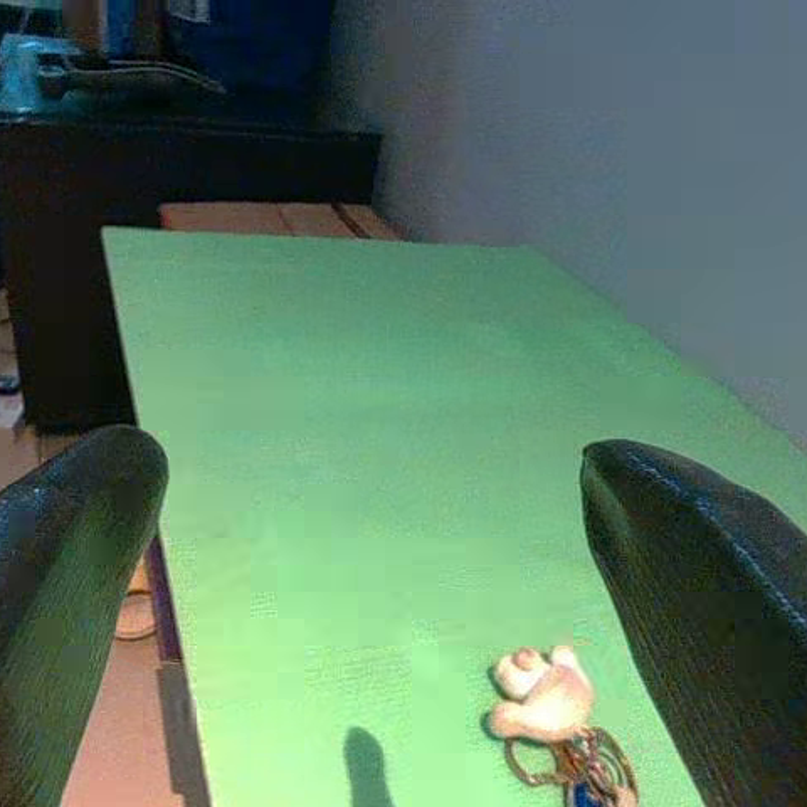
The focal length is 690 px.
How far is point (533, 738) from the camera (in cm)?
27.0
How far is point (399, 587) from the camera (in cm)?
32.9
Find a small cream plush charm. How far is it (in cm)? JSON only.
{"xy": [548, 690], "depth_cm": 27.7}
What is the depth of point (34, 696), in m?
0.07
